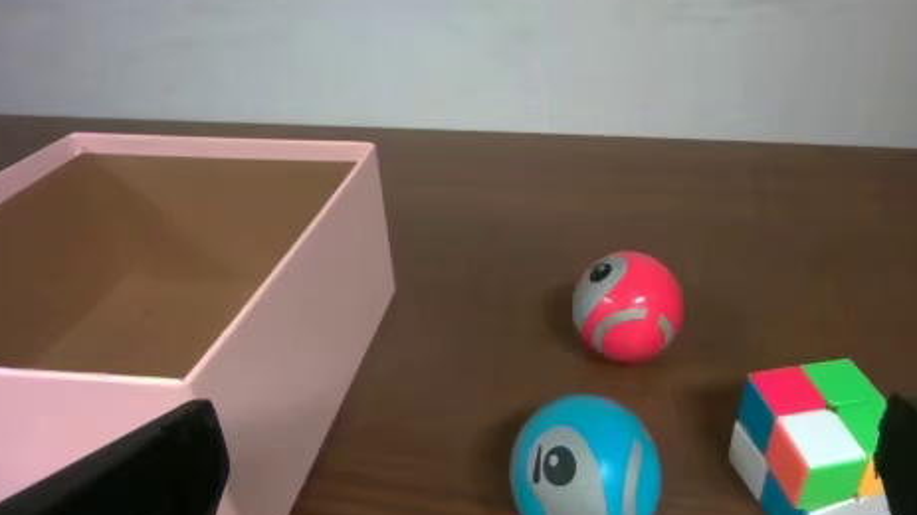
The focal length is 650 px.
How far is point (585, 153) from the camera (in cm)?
59.5
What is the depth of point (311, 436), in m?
0.29
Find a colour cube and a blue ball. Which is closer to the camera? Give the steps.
Colour cube: pixel (811, 411), depth ≈ 25.9 cm
Blue ball: pixel (587, 458), depth ≈ 23.4 cm
Compare the depths: 23.4 < 25.9
Answer: blue ball
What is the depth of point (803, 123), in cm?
61.3
